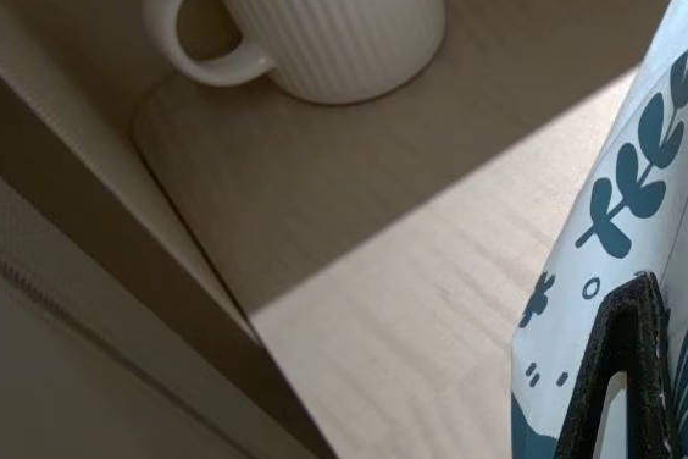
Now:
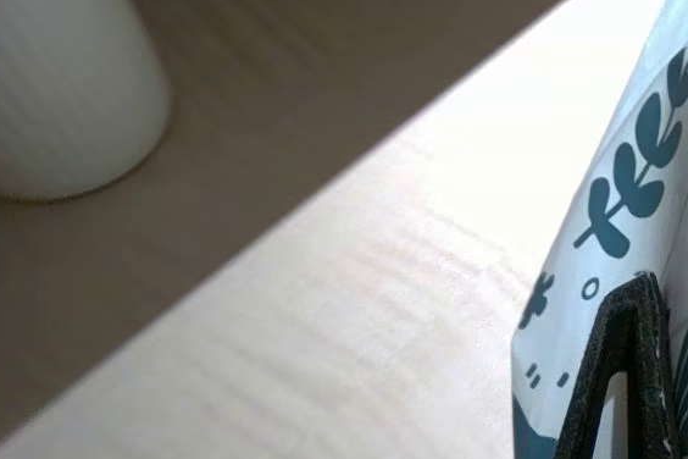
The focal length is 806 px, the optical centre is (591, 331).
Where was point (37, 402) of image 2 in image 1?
[306, 270]
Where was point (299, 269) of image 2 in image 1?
[537, 179]
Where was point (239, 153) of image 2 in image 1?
[497, 74]
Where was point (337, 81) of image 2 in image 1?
[592, 15]
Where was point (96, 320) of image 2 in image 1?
[361, 208]
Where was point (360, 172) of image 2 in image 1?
[603, 98]
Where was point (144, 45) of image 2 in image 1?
out of view
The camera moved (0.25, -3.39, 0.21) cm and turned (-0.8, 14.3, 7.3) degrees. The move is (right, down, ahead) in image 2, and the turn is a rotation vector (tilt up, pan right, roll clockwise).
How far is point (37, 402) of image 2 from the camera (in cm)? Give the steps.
In image 1: (306, 270)
Lens distortion: small
Corrected for the turn = (306, 270) rotated by (0.8, -14.3, -7.3) degrees = (45, 305)
Shift in y = 305 − 402 = -97 px
Pixels from centre = 305 − 331 = -26 px
Depth = (focal length × move down − pixels from centre × move ahead) / shift = (806 × (-3.39) − (-26) × 0.21) / (-97) = (-2732.34 − (-5.46)) / (-97) = -2726.88 / (-97) = 28.1 cm
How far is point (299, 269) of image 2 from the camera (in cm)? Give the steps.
In image 1: (537, 179)
Lens distortion: small
Corrected for the turn = (537, 179) rotated by (0.8, -14.3, -7.3) degrees = (306, 181)
Shift in y = 181 − 269 = -88 px
Pixels from centre = 181 − 331 = -150 px
Depth = (focal length × move down − pixels from centre × move ahead) / shift = (806 × (-3.39) − (-150) × 0.21) / (-88) = (-2732.34 − (-31.5)) / (-88) = -2700.84 / (-88) = 30.7 cm
